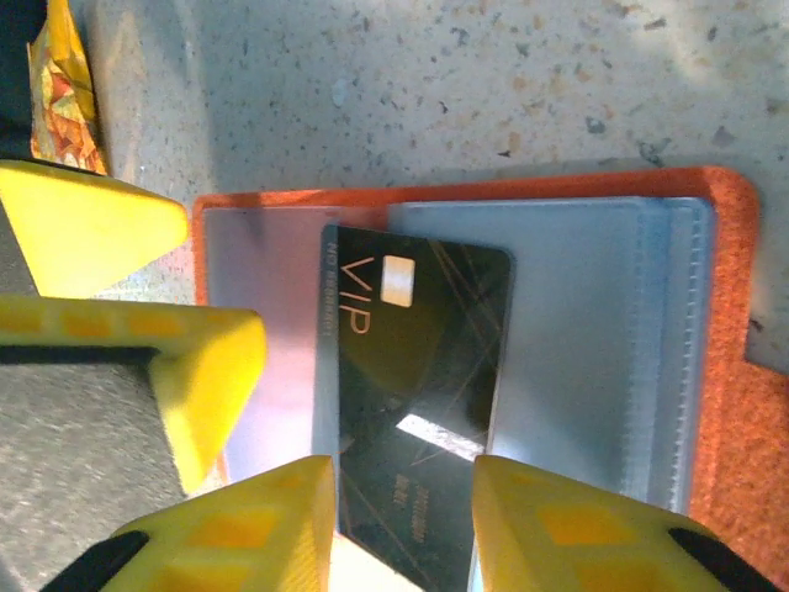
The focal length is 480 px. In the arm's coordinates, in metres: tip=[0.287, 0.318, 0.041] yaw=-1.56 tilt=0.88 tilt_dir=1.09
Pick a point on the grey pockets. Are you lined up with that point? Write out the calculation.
Grey pockets: at (573, 347)
Going straight down, the gripper lands at: (461, 454)
Gap right in the picture ≈ 0.023 m
Gap up in the picture ≈ 0.026 m
Picture right, in the arm's axes = (cos(yaw), sin(yaw)) = (cos(-1.56), sin(-1.56)) = (0.011, -1.000)
Picture up, in the arm's axes = (-sin(yaw), cos(yaw)) = (1.000, 0.011)
Move = gap right * picture right + gap up * picture up = 0.023 * (0.011, -1.000) + 0.026 * (1.000, 0.011) = (0.026, -0.023) m
Goal = tip + move = (0.287, 0.318) + (0.026, -0.023) = (0.313, 0.295) m
Distance to move = sqrt(0.026^2 + (-0.023)^2) = 0.035 m
Lined up (within 0.02 m)? 0.035 >= 0.02, so no
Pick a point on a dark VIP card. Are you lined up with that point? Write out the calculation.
Dark VIP card: at (413, 384)
Going straight down, the gripper lands at: (461, 454)
Gap right in the picture ≈ -0.014 m
Gap up in the picture ≈ 0.013 m
Picture right, in the arm's axes = (cos(yaw), sin(yaw)) = (cos(-1.56), sin(-1.56)) = (0.011, -1.000)
Picture up, in the arm's axes = (-sin(yaw), cos(yaw)) = (1.000, 0.011)
Move = gap right * picture right + gap up * picture up = -0.014 * (0.011, -1.000) + 0.013 * (1.000, 0.011) = (0.013, 0.014) m
Goal = tip + move = (0.287, 0.318) + (0.013, 0.014) = (0.300, 0.332) m
Distance to move = sqrt(0.013^2 + 0.014^2) = 0.019 m
Lined up (within 0.02 m)? 0.019 < 0.02, so yes
